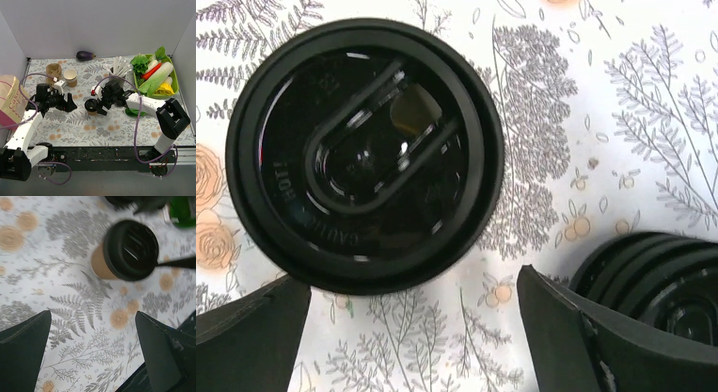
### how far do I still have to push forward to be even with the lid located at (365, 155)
0.008 meters

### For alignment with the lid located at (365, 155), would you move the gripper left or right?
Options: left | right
left

